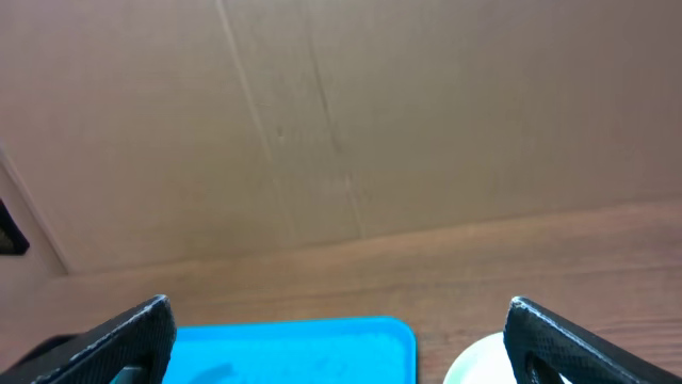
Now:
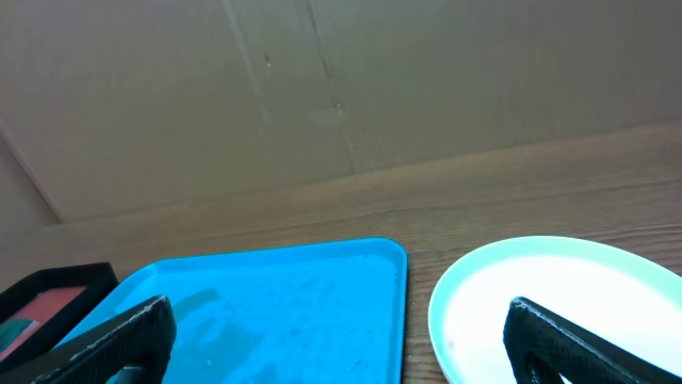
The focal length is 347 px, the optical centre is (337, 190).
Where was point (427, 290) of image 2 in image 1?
[436, 376]
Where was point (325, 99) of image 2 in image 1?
[334, 170]
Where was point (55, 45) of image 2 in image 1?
[83, 113]
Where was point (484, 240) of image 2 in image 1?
[487, 323]
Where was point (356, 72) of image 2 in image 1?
[363, 147]
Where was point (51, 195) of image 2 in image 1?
[63, 248]
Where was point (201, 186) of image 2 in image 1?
[212, 244]
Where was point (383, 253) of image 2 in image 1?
[392, 332]
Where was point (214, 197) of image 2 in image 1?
[224, 256]
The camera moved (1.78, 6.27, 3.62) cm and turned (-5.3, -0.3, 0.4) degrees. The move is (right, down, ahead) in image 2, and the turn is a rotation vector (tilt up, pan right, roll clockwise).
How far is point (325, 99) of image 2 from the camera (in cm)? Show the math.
In image 1: (334, 170)
Lens distortion: small
Without the rotation = (334, 170) rotated by (5.3, 0.3, -0.4) degrees = (336, 138)
Disparity in y = 138 - 99 = 39 px
Pixels from centre = 138 - 190 = -52 px
Depth = (focal length * move down - pixels from centre * move ahead) / disparity = (347 * 6.27 - (-52) * 3.62) / 39 = (2175.69 - (-188.24)) / 39 = 2363.93 / 39 = 60.6 cm
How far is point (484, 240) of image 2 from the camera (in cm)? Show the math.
In image 1: (487, 323)
Lens distortion: small
Without the rotation = (487, 323) rotated by (5.3, 0.3, -0.4) degrees = (485, 287)
Disparity in y = 287 - 240 = 47 px
Pixels from centre = 287 - 190 = 97 px
Depth = (focal length * move down - pixels from centre * move ahead) / disparity = (347 * 6.27 - 97 * 3.62) / 47 = (2175.69 - 351.14) / 47 = 1824.55 / 47 = 38.8 cm
